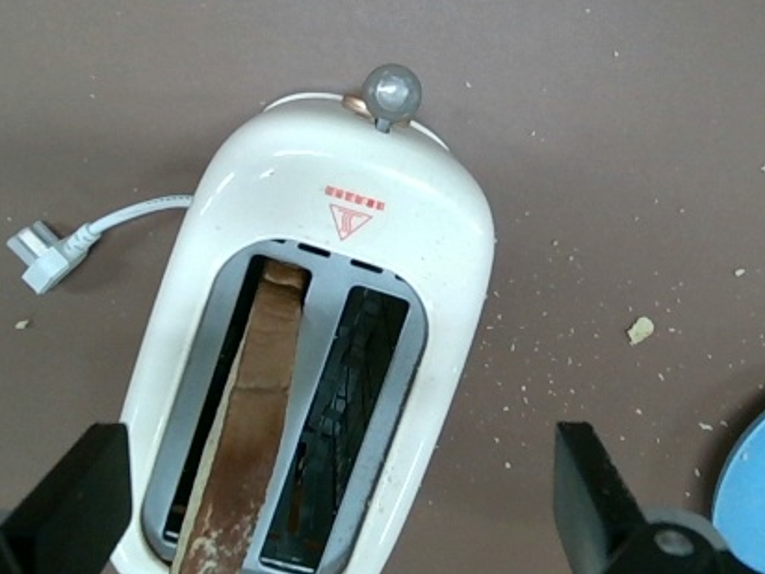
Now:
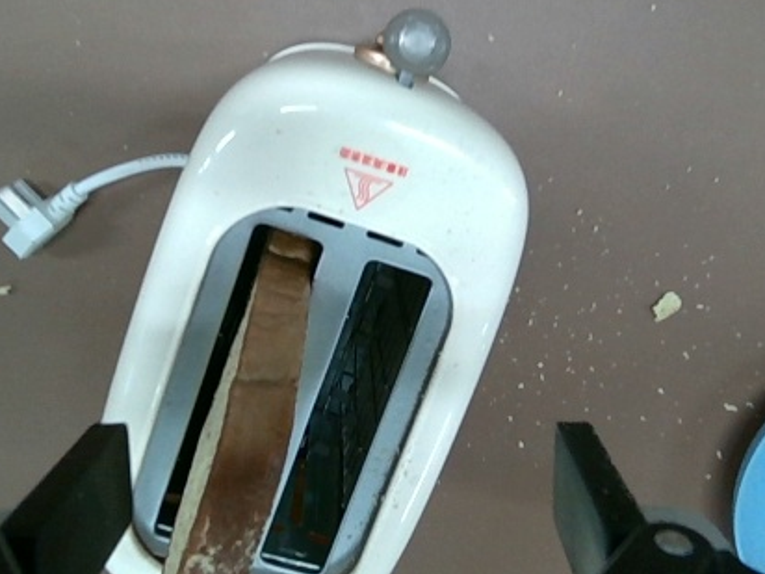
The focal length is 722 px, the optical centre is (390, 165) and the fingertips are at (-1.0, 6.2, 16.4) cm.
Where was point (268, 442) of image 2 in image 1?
[262, 439]
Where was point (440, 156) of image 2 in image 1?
[413, 193]
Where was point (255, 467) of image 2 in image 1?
[251, 460]
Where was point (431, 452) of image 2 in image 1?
[413, 459]
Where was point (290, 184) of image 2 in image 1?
[282, 219]
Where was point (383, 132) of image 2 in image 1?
[362, 172]
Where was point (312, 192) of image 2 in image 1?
[302, 225]
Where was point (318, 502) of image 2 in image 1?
[313, 514]
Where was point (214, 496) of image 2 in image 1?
[215, 485]
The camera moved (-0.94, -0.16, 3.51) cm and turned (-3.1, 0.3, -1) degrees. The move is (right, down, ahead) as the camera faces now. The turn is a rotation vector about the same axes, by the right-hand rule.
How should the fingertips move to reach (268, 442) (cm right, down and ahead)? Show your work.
Match in image 1: (262, 439)
Lens distortion: small
Without the rotation = (262, 439) rotated by (3.1, -0.3, 1) degrees = (256, 393)
Parallax in y = 393 - 442 = -49 px
Pixels from centre = 393 - 165 = 228 px
Depth = (focal length * move down - pixels from centre * move ahead) / parallax = (722 * (-0.16) - 228 * 3.51) / (-49) = (-115.52 - 800.28) / (-49) = -915.8 / (-49) = 18.7 cm
Right of the camera = (x - centre x) * depth / focal length = (268 - 390) * 18.7 / 722 = -3.2 cm
Down from the camera = (y - centre y) * depth / focal length = (442 - 165) * 18.7 / 722 = 7.2 cm
From the fingertips = (right, down, depth) - fingertips = (-3.2, 7.2, 18.7) - (-1.0, 6.2, 16.4) = (-2.2, 1.0, 2.3) cm
Is that point where the fingertips would close? no
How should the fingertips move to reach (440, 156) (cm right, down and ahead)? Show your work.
Match in image 1: (413, 193)
Lens distortion: small
Without the rotation = (413, 193) rotated by (3.1, -0.3, 1) degrees = (409, 154)
Parallax in x = 409 - 440 = -31 px
Pixels from centre = 409 - 390 = 19 px
Depth = (focal length * move right - pixels from centre * move ahead) / parallax = (722 * (-0.94) - 19 * 3.51) / (-31) = (-678.68 - 66.69) / (-31) = -745.37 / (-31) = 24.0 cm
Right of the camera = (x - centre x) * depth / focal length = (440 - 390) * 24.0 / 722 = 1.7 cm
Down from the camera = (y - centre y) * depth / focal length = (156 - 165) * 24.0 / 722 = -0.3 cm
From the fingertips = (right, down, depth) - fingertips = (1.7, -0.3, 24.0) - (-1.0, 6.2, 16.4) = (2.7, -6.5, 7.6) cm
Is that point where the fingertips would close? no
